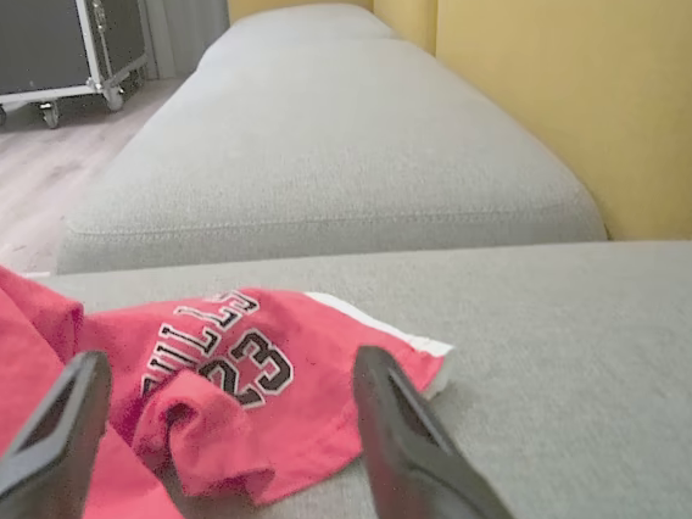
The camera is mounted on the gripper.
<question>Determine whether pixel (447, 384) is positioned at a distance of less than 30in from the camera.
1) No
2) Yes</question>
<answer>2</answer>
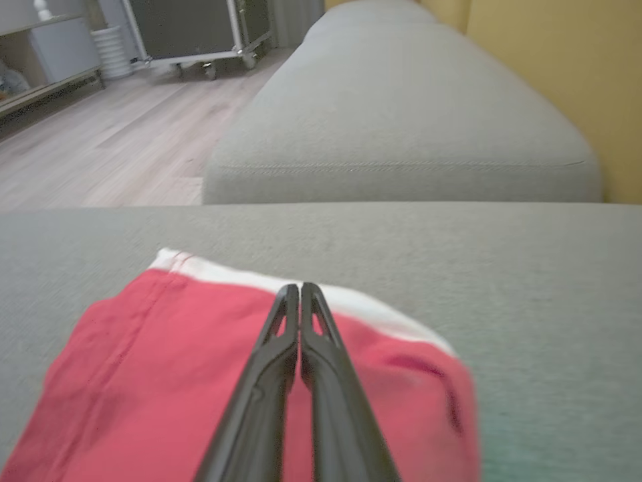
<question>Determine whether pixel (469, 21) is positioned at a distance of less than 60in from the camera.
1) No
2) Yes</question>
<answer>2</answer>
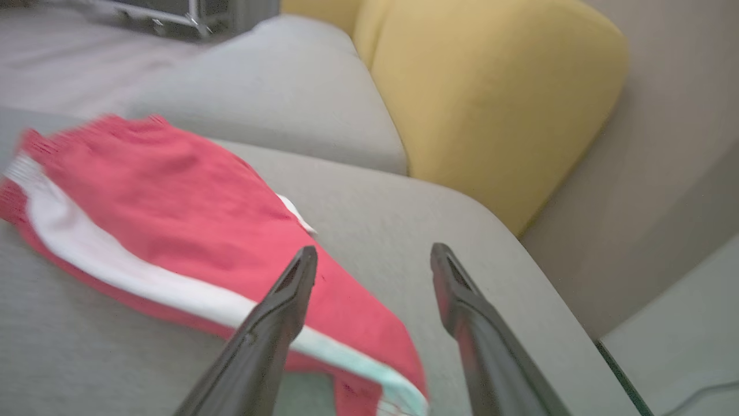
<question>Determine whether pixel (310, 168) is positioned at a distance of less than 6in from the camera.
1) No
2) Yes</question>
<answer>1</answer>
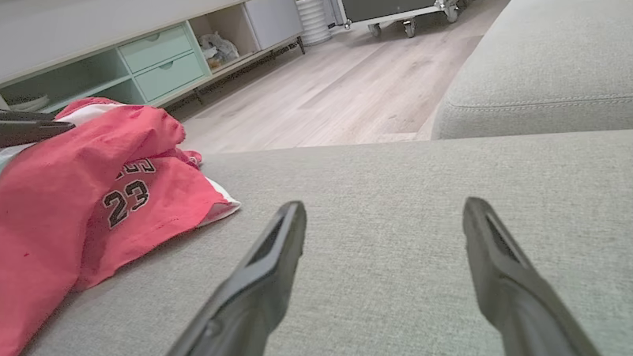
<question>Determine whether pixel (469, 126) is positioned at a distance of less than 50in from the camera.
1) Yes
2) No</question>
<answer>1</answer>
